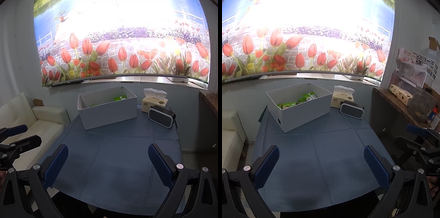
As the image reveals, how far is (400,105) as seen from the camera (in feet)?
2.120

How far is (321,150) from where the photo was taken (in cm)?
37.2

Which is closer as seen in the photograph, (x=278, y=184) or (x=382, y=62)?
(x=278, y=184)

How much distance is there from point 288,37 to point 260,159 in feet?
2.163

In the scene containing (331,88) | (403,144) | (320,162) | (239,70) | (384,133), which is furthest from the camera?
(384,133)

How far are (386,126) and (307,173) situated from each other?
4.512 feet

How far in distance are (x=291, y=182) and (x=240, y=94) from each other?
749 mm

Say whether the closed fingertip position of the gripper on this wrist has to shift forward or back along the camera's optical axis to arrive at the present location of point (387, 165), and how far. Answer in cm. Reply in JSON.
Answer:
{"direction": "back", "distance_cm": 5.7}

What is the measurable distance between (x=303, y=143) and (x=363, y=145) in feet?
0.858

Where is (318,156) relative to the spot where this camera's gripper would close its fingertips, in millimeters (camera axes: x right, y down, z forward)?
(-34, 129, 218)

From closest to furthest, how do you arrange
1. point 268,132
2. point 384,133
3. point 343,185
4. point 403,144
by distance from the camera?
1. point 403,144
2. point 343,185
3. point 268,132
4. point 384,133

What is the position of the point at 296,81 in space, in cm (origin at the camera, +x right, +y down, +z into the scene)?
(-23.6, -19.7, 68.1)

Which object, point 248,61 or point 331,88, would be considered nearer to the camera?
point 248,61

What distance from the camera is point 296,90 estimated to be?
23.18 inches

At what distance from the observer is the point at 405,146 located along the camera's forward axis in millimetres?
112

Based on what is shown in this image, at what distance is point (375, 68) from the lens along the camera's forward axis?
821 mm

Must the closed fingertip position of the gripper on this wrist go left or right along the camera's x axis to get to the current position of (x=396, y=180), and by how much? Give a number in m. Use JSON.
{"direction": "right", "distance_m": 0.061}

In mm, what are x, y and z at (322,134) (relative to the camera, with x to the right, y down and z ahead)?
(-36, 113, 443)

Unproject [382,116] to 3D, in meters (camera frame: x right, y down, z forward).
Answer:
(0.639, 0.080, 1.161)

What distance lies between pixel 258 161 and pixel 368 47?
2.970 ft

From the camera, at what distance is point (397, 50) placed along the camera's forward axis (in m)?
0.706

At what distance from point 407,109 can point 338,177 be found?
68.3cm

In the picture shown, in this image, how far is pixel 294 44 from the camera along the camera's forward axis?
20.35 inches

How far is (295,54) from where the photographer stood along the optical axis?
0.557 m

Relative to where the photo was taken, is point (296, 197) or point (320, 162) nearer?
point (296, 197)

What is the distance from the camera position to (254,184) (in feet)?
0.149

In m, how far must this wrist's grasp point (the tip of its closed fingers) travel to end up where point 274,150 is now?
0.060
